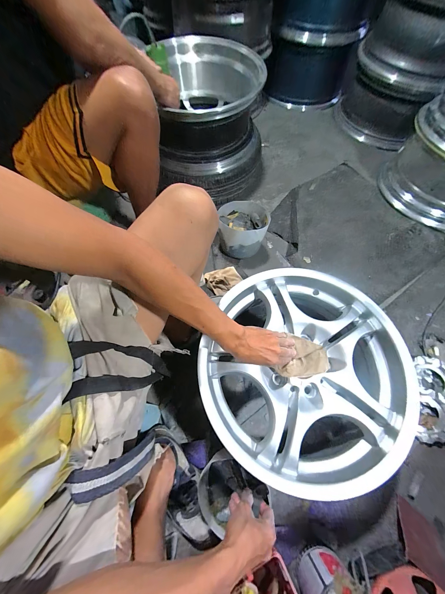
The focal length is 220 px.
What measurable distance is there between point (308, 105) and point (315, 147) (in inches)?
15.28

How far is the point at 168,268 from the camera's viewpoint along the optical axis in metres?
0.30

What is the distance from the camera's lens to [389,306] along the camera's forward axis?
73.3 cm

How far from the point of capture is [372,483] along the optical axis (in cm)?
39.0

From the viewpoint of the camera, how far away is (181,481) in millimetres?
493

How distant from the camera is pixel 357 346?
55.7 centimetres

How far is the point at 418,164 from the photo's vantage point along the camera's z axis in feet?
2.87

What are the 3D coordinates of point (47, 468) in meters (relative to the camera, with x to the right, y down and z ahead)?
(-0.195, 0.191, 0.244)

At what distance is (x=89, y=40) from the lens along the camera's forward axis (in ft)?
1.44

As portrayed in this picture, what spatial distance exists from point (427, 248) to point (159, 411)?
109.5 cm

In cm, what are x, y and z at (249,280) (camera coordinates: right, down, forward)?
(6.8, -4.3, 55.4)

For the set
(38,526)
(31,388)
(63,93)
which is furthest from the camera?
(63,93)

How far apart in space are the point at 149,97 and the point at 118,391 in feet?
2.06

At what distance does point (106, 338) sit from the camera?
1.163ft

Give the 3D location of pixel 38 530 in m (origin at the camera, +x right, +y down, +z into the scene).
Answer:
(-0.224, 0.284, 0.267)

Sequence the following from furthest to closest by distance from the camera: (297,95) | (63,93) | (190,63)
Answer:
(297,95) → (190,63) → (63,93)

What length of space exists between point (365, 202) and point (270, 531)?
1.12 metres

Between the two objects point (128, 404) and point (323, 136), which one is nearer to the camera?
point (128, 404)

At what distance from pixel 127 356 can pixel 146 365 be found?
44mm

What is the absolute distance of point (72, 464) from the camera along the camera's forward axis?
0.29 meters

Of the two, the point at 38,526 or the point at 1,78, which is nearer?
the point at 38,526

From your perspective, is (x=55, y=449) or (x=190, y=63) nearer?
(x=55, y=449)

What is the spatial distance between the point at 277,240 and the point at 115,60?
662mm
